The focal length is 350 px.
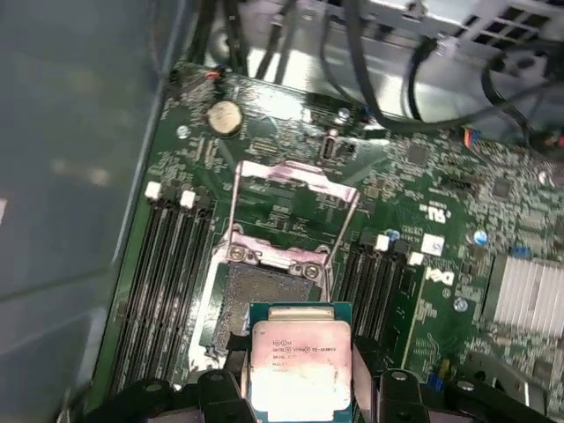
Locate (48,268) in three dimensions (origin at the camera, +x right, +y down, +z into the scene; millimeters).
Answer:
(-99, 22, 146)

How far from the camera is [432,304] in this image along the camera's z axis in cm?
22.1

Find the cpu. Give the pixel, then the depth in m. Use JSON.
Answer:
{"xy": [300, 366], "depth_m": 0.151}

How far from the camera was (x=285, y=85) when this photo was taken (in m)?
0.236

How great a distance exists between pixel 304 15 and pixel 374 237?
157 millimetres

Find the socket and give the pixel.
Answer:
(256,300)

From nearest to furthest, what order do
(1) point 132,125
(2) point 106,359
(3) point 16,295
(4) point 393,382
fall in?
(4) point 393,382
(3) point 16,295
(1) point 132,125
(2) point 106,359

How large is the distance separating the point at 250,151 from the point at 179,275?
8.9cm

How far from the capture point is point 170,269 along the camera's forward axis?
0.216 meters

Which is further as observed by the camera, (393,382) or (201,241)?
(201,241)

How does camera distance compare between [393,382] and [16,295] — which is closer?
[393,382]

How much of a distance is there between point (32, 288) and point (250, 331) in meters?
0.090

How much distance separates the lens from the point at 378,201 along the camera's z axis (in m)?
0.222

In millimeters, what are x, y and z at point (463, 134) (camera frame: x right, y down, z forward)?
(110, -49, 208)

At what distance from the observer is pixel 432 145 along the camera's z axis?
8.80 inches

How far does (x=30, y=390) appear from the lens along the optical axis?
0.160 m

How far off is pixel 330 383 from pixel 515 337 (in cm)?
14.6

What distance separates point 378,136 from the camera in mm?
223

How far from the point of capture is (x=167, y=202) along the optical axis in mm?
205
